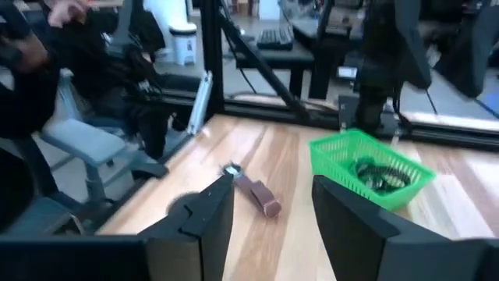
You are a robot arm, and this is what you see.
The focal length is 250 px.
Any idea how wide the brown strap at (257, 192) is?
3.0 cm
